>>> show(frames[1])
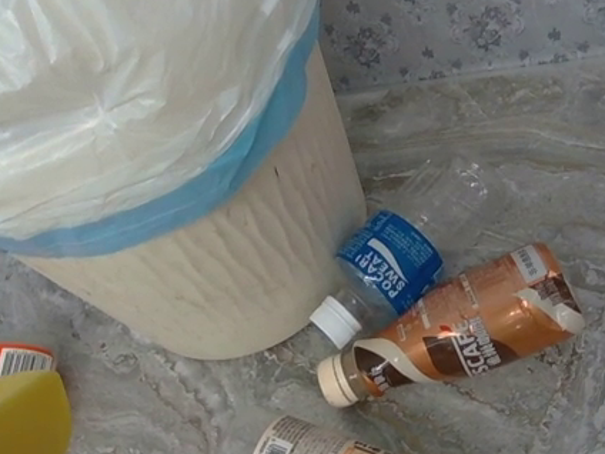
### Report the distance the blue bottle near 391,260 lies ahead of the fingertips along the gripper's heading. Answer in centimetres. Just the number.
23.2

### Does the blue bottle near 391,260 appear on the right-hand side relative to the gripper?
Yes

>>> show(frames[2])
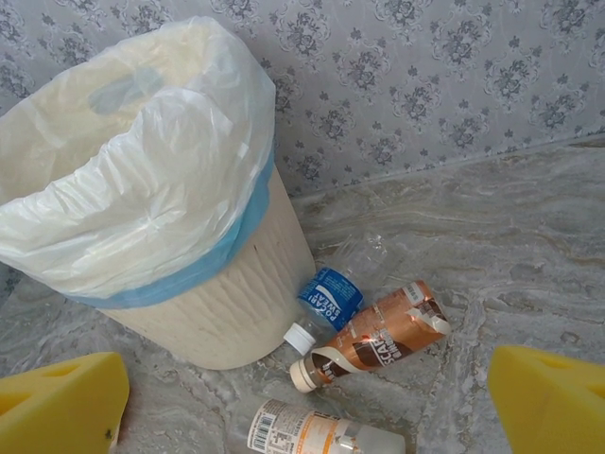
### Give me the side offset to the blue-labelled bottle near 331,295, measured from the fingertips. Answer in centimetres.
2.9 right

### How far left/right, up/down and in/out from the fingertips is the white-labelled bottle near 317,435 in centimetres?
1.1 right, 21.4 down and 13.2 forward

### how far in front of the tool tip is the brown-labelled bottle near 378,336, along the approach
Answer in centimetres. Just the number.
20.1

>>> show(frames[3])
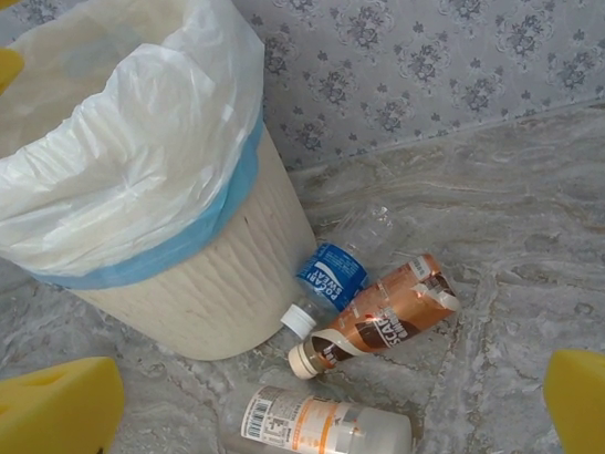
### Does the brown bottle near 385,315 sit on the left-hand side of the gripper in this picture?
No

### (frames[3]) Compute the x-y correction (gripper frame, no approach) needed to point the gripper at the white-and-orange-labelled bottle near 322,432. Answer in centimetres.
0.5 left and 21.7 down

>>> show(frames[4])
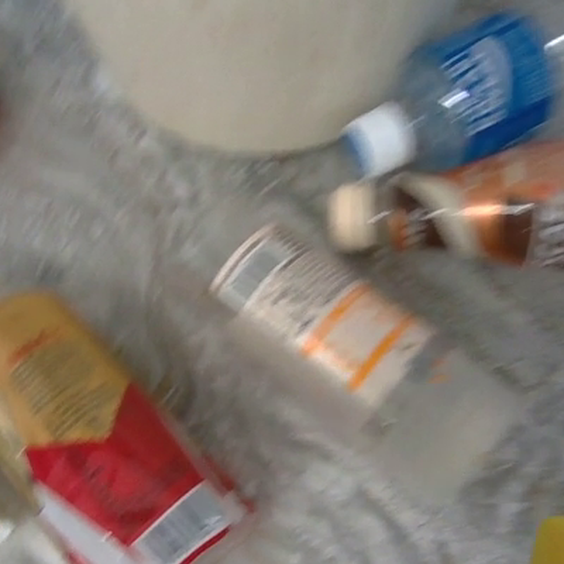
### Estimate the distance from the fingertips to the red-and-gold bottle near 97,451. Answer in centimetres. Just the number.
12.5

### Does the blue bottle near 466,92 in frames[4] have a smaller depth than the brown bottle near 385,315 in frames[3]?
Yes

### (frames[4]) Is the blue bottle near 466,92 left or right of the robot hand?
right

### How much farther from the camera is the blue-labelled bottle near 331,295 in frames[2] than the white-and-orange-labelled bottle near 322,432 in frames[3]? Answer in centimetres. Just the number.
6.1

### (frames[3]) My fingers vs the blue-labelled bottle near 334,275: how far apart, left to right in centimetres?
0.5 right

